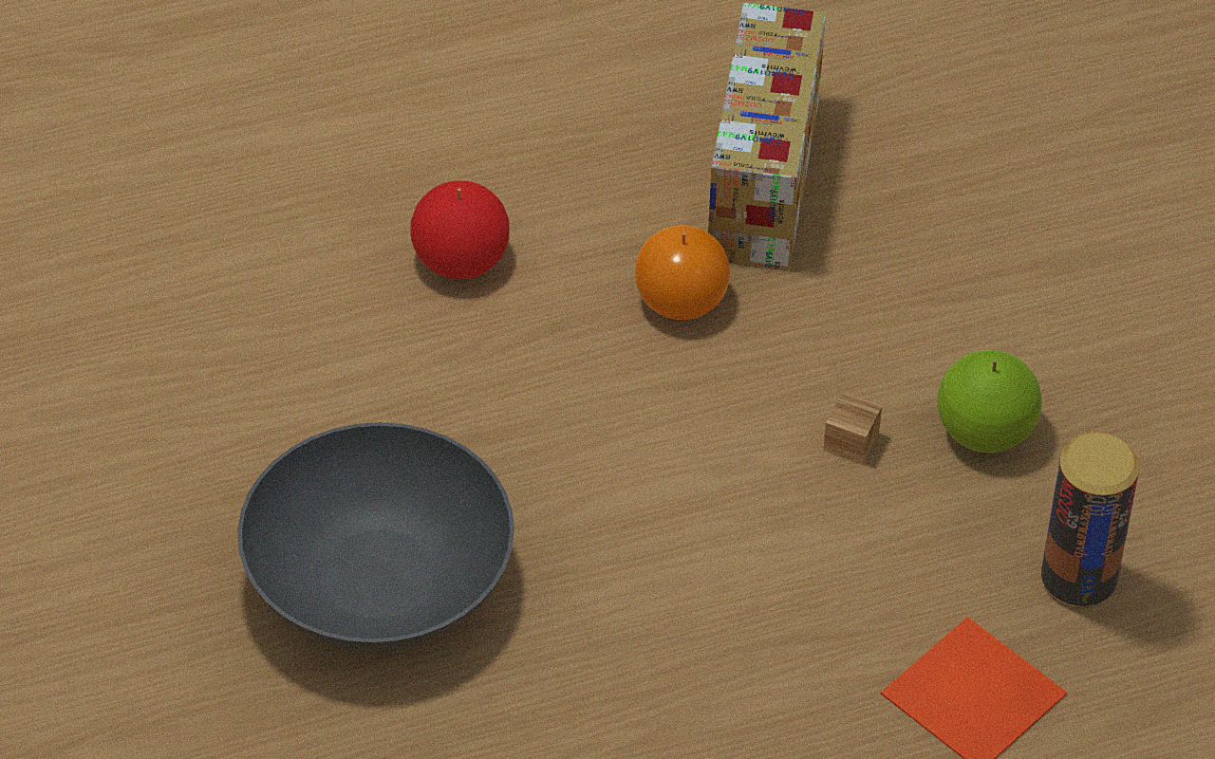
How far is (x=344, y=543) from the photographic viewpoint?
2661 millimetres

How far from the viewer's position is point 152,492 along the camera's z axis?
8.834ft

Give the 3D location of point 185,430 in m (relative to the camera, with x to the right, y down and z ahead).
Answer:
(-0.301, 0.036, 2.729)

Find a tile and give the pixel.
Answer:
(973, 693)

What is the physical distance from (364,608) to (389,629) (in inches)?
1.01

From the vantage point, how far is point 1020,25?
3.000m

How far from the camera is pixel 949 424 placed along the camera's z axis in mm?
2698

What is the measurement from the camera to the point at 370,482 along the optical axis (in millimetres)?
2678

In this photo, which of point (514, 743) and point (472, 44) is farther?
point (472, 44)

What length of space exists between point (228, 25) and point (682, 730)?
29.44 inches

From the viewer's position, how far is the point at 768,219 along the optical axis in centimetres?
279.3

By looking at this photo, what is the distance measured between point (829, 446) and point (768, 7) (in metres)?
0.360

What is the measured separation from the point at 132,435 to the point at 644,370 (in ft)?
1.219

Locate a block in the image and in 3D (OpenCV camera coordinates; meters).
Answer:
(852, 428), at (0.173, 0.035, 2.699)

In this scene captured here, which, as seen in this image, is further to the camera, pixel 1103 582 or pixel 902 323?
pixel 902 323

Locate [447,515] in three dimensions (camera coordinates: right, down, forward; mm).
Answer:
(-112, 95, 2666)

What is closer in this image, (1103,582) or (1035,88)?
(1103,582)

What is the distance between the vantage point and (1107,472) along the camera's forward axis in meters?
2.544

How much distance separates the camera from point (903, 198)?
2881 millimetres
